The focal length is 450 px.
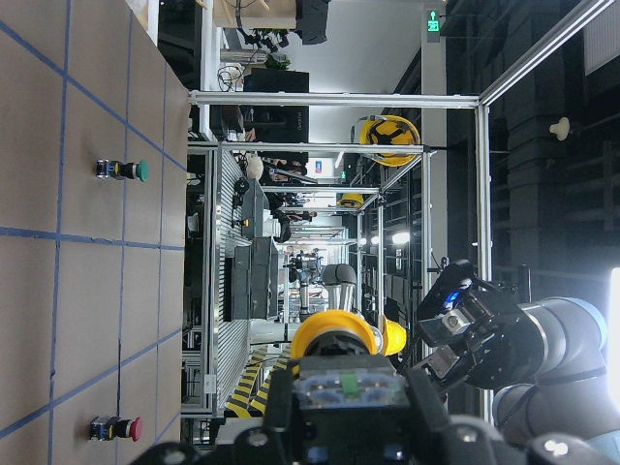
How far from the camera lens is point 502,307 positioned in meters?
0.363

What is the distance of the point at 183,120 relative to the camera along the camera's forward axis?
133.0 centimetres

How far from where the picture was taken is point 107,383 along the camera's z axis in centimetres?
81.8

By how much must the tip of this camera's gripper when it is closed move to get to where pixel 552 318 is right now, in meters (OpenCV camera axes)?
(0.234, 0.029, 0.302)

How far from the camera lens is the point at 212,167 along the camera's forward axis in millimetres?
1925

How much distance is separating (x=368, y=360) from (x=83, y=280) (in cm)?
69.4

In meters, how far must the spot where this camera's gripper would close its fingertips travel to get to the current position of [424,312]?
0.348

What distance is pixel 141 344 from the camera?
1003 mm

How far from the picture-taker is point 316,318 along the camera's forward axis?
7.83 inches

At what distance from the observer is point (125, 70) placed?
35.10 inches

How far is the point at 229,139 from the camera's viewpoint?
2.146 m

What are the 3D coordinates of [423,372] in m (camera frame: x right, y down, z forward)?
(0.036, 0.045, 0.148)

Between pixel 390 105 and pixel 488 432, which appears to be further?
pixel 390 105

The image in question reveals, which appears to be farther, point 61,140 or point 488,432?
point 61,140

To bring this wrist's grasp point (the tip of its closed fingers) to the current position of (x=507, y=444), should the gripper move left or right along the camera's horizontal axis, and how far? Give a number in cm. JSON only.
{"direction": "right", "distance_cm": 3.4}

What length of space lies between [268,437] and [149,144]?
103.5 centimetres

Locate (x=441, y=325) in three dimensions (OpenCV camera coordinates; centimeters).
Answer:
(9.8, 6.9, 34.4)

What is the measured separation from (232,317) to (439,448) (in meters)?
2.084

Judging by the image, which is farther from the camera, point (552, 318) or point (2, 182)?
point (2, 182)

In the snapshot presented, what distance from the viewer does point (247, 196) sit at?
244.1 centimetres

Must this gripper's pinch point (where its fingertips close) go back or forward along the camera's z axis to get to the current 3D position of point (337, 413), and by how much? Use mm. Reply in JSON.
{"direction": "back", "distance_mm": 31}

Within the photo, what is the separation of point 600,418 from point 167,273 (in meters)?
0.996

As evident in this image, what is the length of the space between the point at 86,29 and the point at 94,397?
615 millimetres

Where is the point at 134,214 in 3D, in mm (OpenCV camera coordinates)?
(-377, -42, 949)

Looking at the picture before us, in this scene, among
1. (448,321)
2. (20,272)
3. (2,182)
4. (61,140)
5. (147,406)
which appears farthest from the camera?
(147,406)

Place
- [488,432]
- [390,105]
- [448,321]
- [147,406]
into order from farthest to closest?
[390,105], [147,406], [448,321], [488,432]

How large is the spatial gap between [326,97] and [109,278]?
0.862 m
